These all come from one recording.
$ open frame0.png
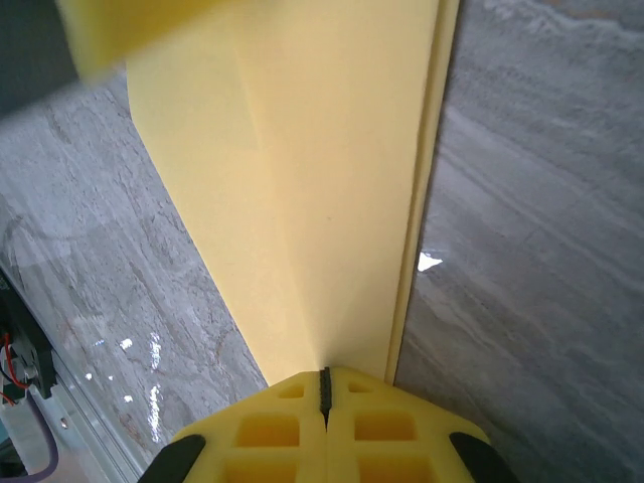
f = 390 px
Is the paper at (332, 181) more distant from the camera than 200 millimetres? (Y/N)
N
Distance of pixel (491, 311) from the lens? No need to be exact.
about 65 millimetres
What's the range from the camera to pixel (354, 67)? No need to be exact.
about 67 millimetres
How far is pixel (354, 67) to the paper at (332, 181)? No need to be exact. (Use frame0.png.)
about 21 millimetres
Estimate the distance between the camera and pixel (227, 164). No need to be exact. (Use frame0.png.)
about 98 millimetres
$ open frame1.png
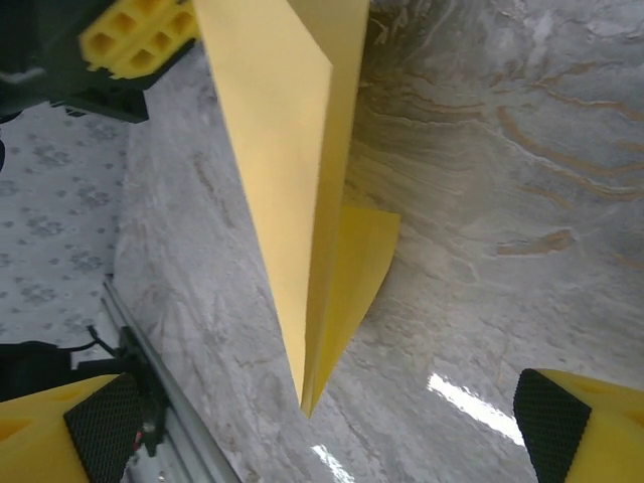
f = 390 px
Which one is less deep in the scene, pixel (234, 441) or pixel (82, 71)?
pixel (82, 71)
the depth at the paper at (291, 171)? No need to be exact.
about 135 millimetres
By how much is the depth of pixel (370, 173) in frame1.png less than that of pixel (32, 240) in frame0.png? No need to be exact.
63 millimetres
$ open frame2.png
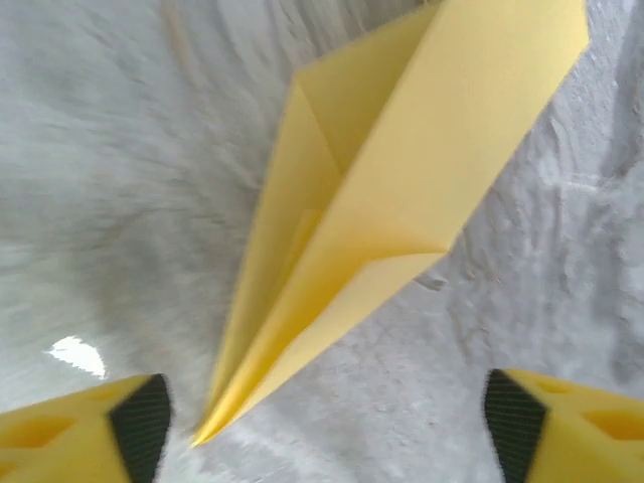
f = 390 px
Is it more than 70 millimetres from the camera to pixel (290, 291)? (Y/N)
Y
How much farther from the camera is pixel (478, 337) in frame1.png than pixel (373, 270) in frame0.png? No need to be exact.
63 millimetres
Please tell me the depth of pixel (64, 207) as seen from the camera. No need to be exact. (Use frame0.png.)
about 190 millimetres
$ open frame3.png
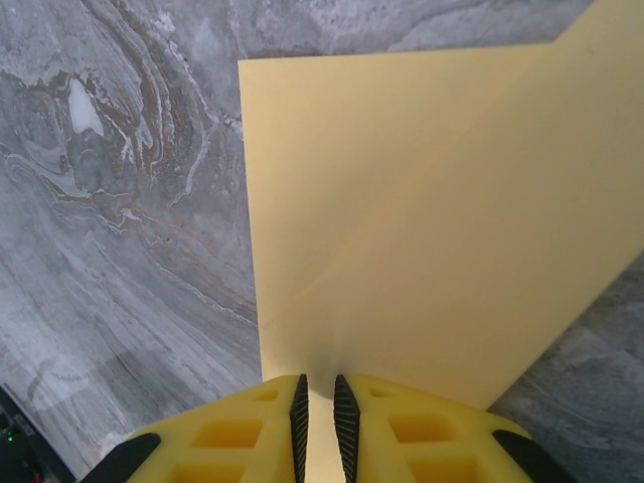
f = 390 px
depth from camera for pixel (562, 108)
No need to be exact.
about 51 millimetres
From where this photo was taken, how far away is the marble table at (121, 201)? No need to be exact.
about 132 millimetres
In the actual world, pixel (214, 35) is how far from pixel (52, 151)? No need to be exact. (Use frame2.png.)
about 51 millimetres
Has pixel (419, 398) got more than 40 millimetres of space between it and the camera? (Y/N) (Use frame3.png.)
Y
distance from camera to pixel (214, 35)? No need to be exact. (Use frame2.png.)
about 106 millimetres
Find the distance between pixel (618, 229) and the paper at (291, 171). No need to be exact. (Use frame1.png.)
about 99 millimetres
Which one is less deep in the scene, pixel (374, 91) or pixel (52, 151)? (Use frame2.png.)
pixel (52, 151)
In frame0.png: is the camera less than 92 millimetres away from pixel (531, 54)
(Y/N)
Y
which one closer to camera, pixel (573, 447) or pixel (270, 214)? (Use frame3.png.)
pixel (573, 447)
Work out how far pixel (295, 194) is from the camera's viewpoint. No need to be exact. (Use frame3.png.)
about 84 millimetres
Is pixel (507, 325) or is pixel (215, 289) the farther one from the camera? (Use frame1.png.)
pixel (215, 289)
